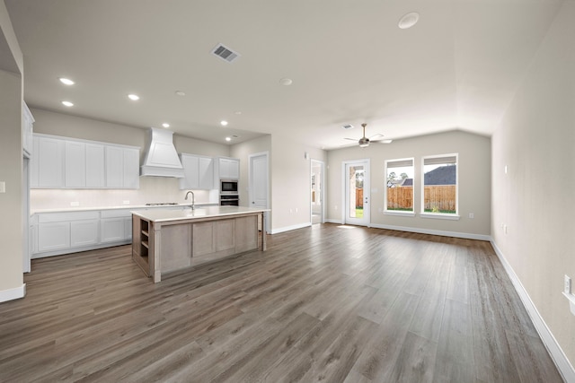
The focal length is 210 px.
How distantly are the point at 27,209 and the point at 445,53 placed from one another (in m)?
5.81

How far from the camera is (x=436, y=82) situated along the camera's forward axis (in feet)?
9.82

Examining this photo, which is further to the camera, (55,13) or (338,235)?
(338,235)

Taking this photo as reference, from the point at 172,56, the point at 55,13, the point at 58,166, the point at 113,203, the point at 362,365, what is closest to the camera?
the point at 362,365

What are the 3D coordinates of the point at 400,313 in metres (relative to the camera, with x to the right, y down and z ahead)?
(1.14, 1.23, 2.16)

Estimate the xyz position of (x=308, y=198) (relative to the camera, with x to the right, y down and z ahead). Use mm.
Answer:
(722, 246, 7332)

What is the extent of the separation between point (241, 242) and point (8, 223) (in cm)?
284

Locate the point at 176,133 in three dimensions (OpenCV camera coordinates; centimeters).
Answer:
(-306, -161, 592)

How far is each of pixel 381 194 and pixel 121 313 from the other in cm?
667

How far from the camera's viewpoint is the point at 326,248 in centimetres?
452

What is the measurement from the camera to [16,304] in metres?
2.32

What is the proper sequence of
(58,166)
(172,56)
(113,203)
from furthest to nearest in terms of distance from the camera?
(113,203), (58,166), (172,56)

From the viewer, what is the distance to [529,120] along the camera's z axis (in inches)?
93.4

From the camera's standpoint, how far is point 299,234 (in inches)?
233

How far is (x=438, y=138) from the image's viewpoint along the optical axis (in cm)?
579

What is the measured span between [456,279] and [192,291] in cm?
353

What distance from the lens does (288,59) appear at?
2.53 meters

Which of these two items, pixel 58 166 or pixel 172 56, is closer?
pixel 172 56

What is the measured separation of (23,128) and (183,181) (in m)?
3.45

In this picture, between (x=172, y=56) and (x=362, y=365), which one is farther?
(x=172, y=56)

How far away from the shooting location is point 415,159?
6.19m

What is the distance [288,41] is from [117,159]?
4.77 metres

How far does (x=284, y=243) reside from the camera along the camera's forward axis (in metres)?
4.92
